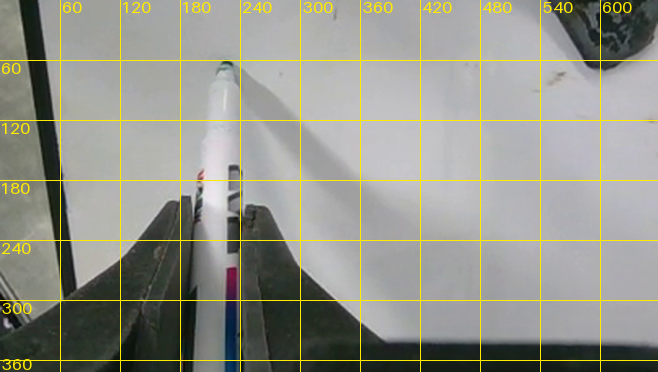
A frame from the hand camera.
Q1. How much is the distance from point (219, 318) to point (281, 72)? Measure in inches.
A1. About 3.3 in.

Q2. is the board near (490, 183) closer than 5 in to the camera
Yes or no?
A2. No.

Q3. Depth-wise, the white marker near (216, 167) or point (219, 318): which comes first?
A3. Point (219, 318).

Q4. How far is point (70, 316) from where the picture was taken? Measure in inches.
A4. About 3.4 in.

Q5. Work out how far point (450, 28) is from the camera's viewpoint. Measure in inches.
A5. About 6.7 in.

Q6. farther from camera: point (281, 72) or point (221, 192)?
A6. Point (281, 72).

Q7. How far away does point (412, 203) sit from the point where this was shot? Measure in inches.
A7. About 7.8 in.

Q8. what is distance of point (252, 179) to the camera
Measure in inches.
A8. About 7.9 in.

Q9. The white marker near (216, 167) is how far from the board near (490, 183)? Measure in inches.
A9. About 3.1 in.

